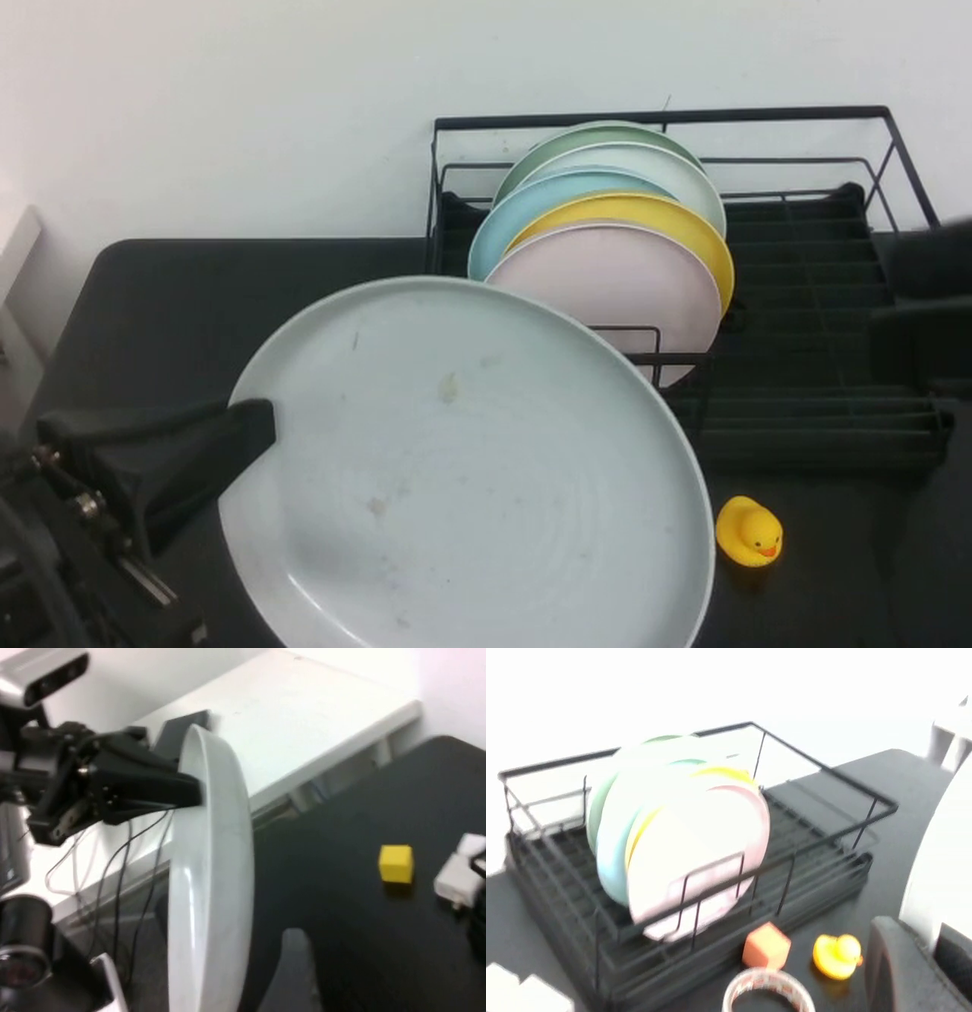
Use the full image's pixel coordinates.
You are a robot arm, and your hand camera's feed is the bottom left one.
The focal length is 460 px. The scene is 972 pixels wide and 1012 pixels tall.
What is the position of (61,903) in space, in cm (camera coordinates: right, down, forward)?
(-31.9, 11.2, 82.4)

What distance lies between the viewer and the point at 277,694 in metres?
1.113

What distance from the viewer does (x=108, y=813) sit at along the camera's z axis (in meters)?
0.320

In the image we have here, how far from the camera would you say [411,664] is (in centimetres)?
86.1

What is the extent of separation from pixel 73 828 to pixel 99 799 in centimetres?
2.7

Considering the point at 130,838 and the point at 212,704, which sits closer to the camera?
the point at 130,838

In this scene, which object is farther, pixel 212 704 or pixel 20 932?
pixel 212 704

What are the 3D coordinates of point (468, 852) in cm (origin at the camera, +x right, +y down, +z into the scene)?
(28.6, 1.6, 58.5)

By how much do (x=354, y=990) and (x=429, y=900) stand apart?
0.504 ft

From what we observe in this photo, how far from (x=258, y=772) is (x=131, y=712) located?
703 millimetres

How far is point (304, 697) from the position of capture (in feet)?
3.478

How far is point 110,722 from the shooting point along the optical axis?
4.691 ft

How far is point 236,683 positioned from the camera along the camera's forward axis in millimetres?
1236

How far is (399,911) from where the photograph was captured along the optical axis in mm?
589

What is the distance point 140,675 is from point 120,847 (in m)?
0.728

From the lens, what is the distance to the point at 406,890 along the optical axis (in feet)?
1.997

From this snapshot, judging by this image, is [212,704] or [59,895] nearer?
[59,895]
